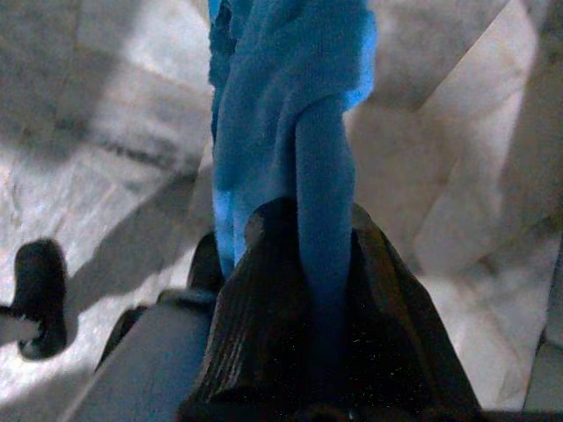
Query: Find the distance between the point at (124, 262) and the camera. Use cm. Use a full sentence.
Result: Measured from the camera, the point at (124, 262) is 60.7 cm away.
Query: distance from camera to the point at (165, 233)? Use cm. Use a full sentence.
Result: The point at (165, 233) sits 61.7 cm from the camera.
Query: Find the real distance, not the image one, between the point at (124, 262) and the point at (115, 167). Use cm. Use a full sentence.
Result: distance from the point at (124, 262) to the point at (115, 167) is roughly 16.5 cm
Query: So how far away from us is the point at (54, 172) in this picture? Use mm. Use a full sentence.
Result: The distance between the lens and the point at (54, 172) is 600 mm.
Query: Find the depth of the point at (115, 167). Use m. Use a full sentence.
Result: From the lens, the point at (115, 167) is about 0.612 m away.
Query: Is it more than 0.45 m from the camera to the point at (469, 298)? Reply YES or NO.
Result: YES
